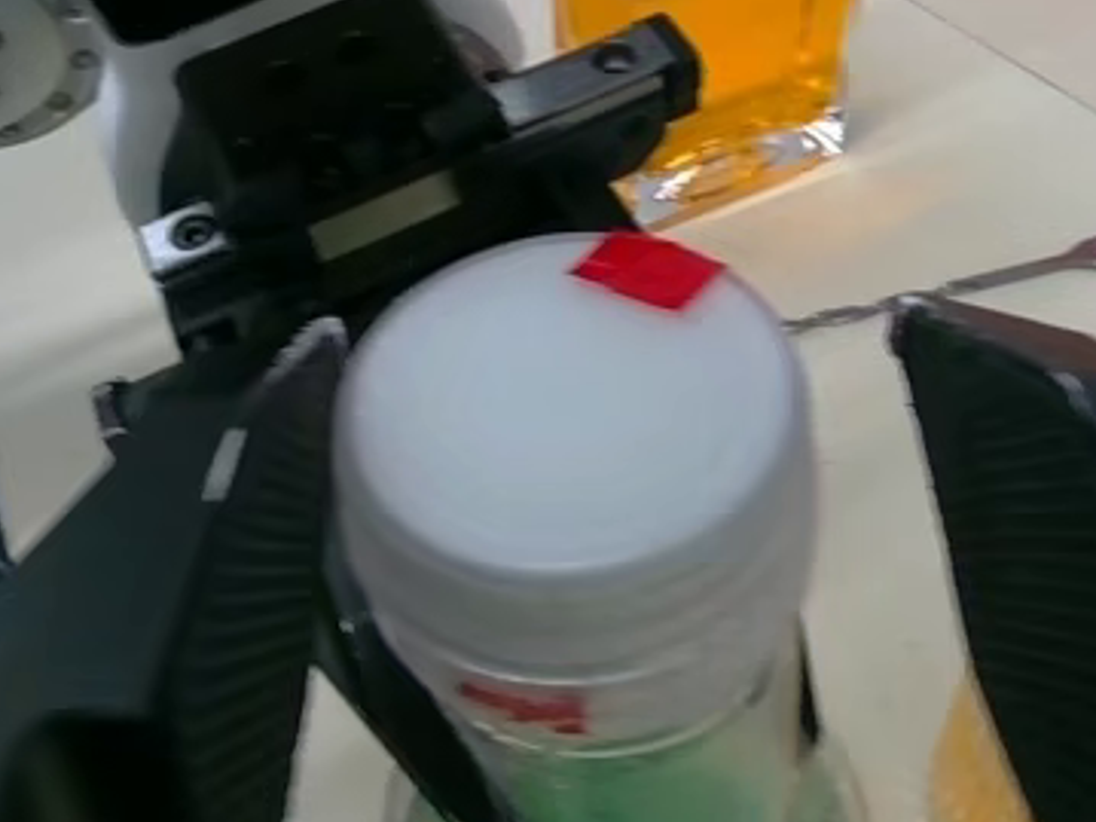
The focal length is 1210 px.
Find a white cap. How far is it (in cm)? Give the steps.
Pixel: (578, 499)
Edge pixels: (340, 485), (813, 485)
Size in pixels = 813 - 340 = 473 px
Real size: about 3.6 cm
Depth = focal length * real size / size in pixels = 1210 * 3.6 / 473 = 9.2 cm
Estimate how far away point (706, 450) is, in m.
0.087
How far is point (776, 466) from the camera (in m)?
0.087
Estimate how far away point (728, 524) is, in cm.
8.4
